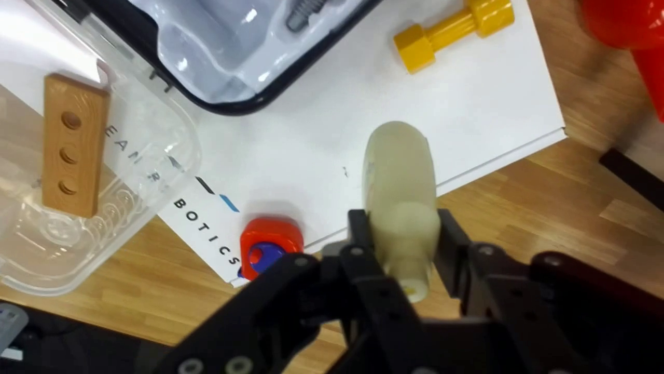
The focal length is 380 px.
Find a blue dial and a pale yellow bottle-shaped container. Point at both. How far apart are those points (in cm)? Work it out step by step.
Blue dial: at (270, 246), depth ~ 31.5 cm
Pale yellow bottle-shaped container: at (399, 171), depth ~ 17.1 cm
Gap in the image plane ~ 9.9 cm
Depth gap = 31.5 - 17.1 = 14.4 cm
Straight-line distance = sqrt(gap in the image plane**2 + depth gap**2) = sqrt(9.9**2 + 14.4**2) = 17.5 cm
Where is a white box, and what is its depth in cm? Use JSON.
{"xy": [311, 161], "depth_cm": 30.6}
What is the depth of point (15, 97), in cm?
27.5
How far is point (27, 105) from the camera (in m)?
0.278
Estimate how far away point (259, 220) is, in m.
0.329
